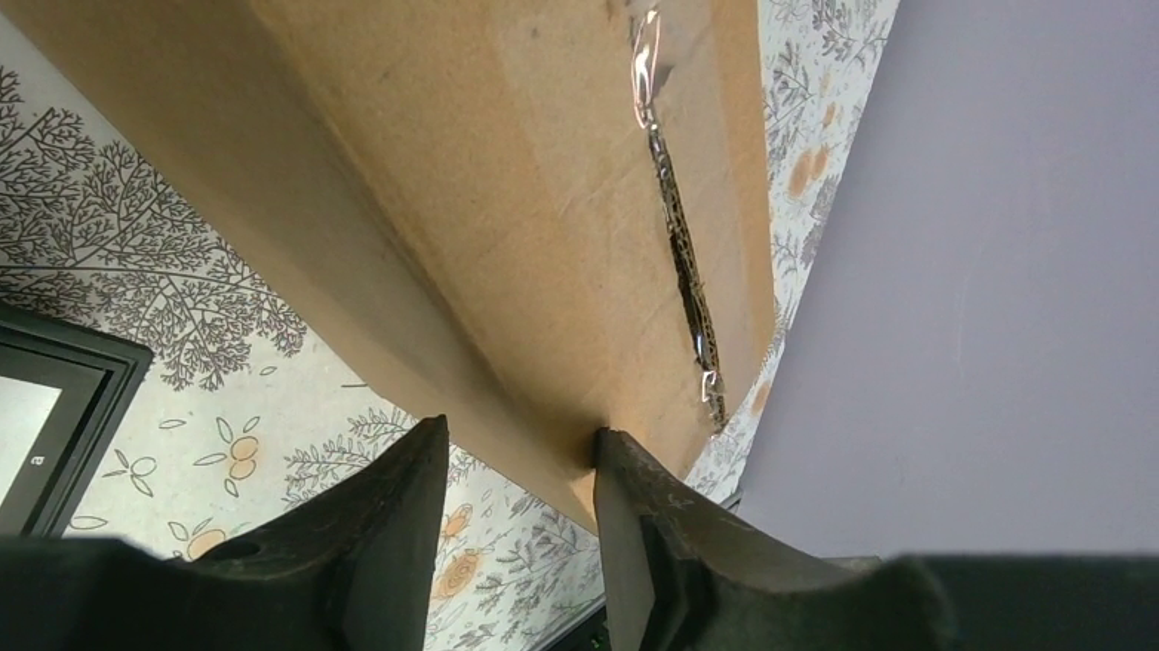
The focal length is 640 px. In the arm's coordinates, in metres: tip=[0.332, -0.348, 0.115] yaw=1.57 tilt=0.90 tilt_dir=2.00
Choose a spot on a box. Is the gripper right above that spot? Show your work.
Box: pixel (402, 141)
Going straight down, the gripper lands at: (524, 442)
Gap right in the picture ~ -0.039 m
Gap up in the picture ~ 0.076 m
Picture right, in the arm's axes = (cos(yaw), sin(yaw)) = (cos(1.57), sin(1.57)) = (0.001, 1.000)
Picture up, in the arm's axes = (-sin(yaw), cos(yaw)) = (-1.000, 0.001)
Move = gap right * picture right + gap up * picture up = -0.039 * (0.001, 1.000) + 0.076 * (-1.000, 0.001) = (-0.076, -0.039) m
Target = tip + move = (0.332, -0.348) + (-0.076, -0.039) = (0.256, -0.387) m
Distance to move = sqrt((-0.076)**2 + (-0.039)**2) = 0.085 m
Lined up (within 0.02 m)? 0.085 >= 0.02, so no
